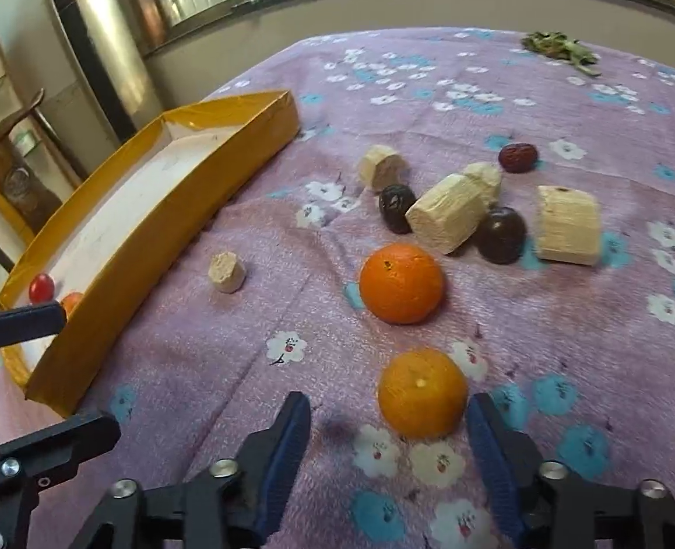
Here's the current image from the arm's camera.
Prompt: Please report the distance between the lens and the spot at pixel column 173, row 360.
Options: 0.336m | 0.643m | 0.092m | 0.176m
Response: 0.176m

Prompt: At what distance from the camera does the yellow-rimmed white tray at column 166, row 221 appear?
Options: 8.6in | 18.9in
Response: 8.6in

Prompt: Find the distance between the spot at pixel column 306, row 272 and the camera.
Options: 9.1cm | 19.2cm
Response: 19.2cm

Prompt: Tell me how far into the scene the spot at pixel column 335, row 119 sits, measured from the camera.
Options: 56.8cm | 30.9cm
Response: 30.9cm

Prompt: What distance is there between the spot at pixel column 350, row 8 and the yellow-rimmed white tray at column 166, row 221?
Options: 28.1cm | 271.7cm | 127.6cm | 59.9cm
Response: 127.6cm

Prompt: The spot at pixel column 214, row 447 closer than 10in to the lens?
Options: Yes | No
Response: Yes

